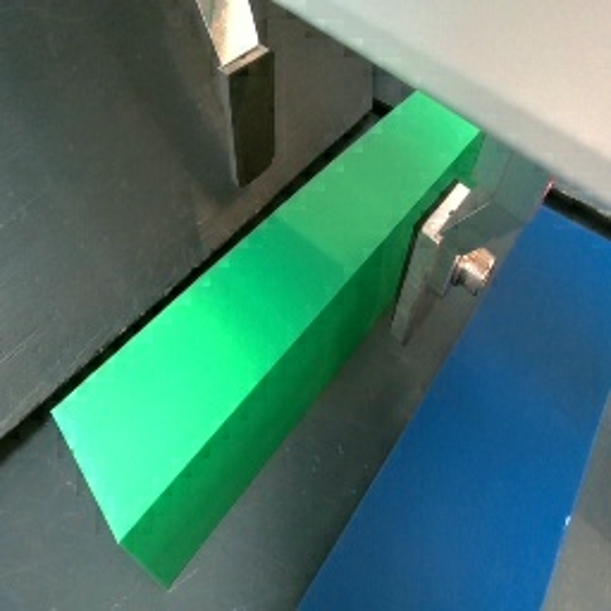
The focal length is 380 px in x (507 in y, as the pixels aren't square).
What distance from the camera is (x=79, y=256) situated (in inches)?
5.55

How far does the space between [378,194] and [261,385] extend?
74 mm

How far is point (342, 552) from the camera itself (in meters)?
0.080

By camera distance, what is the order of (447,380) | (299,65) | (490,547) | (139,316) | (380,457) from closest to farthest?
(490,547) → (447,380) → (380,457) → (139,316) → (299,65)

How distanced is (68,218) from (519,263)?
0.528ft

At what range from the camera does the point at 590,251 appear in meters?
0.125

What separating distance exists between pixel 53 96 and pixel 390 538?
6.25 inches

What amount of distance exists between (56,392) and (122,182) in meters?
0.067

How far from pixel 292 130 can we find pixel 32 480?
16.3cm

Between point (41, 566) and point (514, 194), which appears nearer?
point (514, 194)

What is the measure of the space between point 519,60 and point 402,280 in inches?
2.92

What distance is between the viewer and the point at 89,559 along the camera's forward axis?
0.375 ft

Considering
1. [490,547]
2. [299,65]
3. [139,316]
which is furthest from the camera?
[299,65]

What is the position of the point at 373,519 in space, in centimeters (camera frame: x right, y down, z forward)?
(1.7, 3.6, 8.4)

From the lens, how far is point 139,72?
0.156 metres

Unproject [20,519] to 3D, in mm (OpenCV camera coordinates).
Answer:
(-91, 52, 121)

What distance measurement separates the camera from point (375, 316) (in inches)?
6.15

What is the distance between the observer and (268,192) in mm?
190

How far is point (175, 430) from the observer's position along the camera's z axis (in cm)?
9.6

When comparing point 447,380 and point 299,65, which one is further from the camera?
point 299,65

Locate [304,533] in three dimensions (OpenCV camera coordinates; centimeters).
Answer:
(0.2, 5.3, 11.7)

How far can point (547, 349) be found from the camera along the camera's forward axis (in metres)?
0.106

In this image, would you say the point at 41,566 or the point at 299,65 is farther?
the point at 299,65
